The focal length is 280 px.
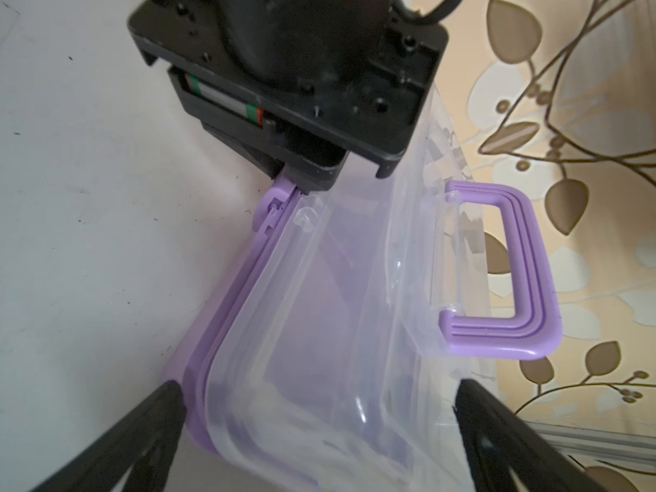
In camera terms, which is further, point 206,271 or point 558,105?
point 558,105

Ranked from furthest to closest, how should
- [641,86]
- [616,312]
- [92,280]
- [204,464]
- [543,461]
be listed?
[616,312] → [641,86] → [204,464] → [92,280] → [543,461]

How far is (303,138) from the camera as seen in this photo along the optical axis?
10.8cm

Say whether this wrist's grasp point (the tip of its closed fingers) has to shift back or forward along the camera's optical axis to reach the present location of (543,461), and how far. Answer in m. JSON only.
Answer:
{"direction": "back", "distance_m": 0.031}

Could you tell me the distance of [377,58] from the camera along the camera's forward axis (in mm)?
98

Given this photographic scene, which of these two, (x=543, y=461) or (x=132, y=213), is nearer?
(x=543, y=461)

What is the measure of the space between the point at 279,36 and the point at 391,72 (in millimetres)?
42

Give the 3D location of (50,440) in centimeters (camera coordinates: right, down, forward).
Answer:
(-12.4, 8.1, 12.1)

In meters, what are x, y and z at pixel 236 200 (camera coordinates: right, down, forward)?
(-0.076, -0.035, 0.225)

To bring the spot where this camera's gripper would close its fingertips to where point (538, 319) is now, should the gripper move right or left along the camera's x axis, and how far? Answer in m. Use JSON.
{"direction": "right", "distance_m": 0.107}

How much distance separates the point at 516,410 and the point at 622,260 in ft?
1.30

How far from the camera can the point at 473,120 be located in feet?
1.40

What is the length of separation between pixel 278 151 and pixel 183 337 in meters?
0.13

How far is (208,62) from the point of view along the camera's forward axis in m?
0.09

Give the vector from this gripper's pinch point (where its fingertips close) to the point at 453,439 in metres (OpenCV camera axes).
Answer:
(0.081, 0.063, 0.079)

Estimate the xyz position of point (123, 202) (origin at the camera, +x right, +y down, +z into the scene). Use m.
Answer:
(-0.124, -0.025, 0.162)

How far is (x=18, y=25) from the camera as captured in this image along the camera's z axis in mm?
142

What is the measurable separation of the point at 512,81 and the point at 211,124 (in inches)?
17.33

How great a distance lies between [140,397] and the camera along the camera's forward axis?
14.9cm

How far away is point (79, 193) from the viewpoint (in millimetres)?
147

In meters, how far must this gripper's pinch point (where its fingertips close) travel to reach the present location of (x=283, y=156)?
0.09

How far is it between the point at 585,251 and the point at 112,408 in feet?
1.97

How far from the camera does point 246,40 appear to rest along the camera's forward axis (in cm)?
7.8

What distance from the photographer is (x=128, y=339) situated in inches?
5.91

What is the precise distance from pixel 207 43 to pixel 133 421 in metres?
0.11

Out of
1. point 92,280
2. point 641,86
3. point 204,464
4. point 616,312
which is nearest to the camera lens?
point 92,280
